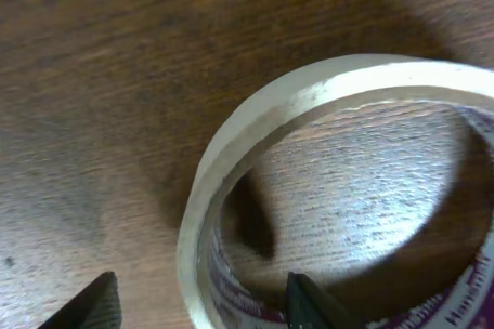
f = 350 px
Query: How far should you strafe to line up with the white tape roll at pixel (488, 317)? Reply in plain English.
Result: To be in line with the white tape roll at pixel (488, 317), the fingertips should slide 7.3 cm right.
